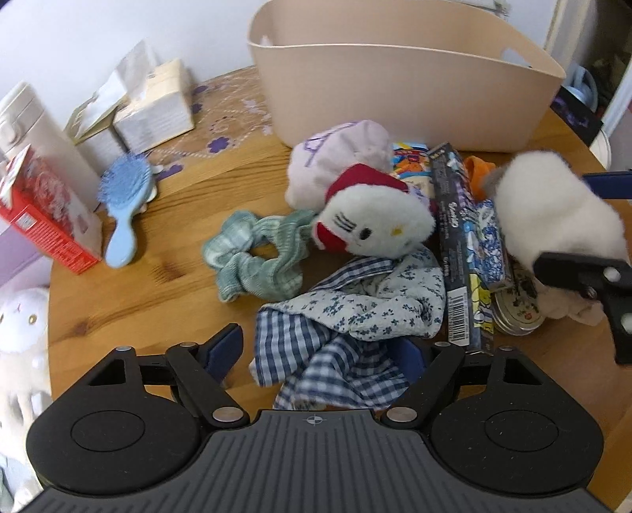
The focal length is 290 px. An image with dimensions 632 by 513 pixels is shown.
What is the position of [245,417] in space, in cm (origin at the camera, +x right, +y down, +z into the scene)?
(-1.7, 3.6, 6.1)

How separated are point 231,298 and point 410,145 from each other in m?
0.172

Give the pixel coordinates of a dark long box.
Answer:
(458, 245)

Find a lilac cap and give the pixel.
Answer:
(340, 154)

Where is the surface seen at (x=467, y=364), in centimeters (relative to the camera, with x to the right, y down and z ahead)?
(5.0, 3.3, 8.6)

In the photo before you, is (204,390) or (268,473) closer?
(268,473)

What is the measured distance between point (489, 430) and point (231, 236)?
16.6 cm

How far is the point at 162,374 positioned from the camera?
84 millimetres

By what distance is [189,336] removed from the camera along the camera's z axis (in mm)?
167

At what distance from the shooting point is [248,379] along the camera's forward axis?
0.512ft

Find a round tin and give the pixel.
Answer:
[518, 312]

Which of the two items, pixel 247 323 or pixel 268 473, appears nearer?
pixel 268 473

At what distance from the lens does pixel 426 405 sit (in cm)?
6.4

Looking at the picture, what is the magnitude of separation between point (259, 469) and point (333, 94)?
0.197 m

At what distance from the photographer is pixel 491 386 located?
6.6 cm

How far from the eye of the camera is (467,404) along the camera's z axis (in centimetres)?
6.1

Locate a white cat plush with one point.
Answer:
[375,225]

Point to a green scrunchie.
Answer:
(253, 257)

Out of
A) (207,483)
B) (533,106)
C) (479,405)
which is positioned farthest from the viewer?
(533,106)

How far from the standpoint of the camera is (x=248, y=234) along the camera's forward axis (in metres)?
0.175

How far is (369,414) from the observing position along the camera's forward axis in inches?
2.45

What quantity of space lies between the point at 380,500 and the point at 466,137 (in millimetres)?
245
